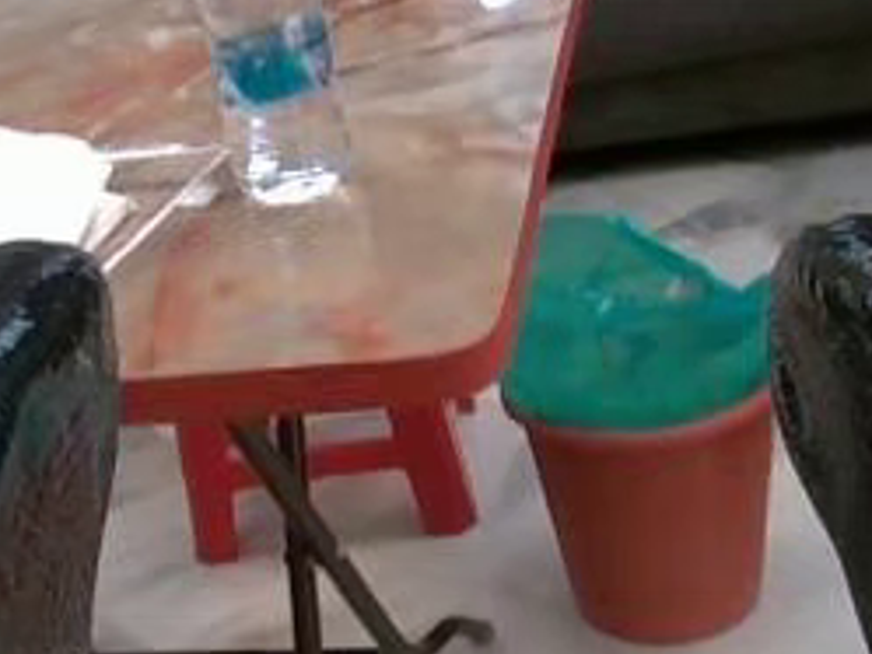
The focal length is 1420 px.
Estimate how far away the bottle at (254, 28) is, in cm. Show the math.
Actual span ≈ 4.4 cm
Edges: (212, 36), (323, 17)
Apparent span = √((323 - 212)² + (36 - 17)²) = 113 px
Depth = focal length · actual span / apparent span = 1420 · 4.4 / 113 = 55.3 cm
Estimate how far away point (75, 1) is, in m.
1.107
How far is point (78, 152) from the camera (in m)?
0.589
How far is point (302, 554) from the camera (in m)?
1.039
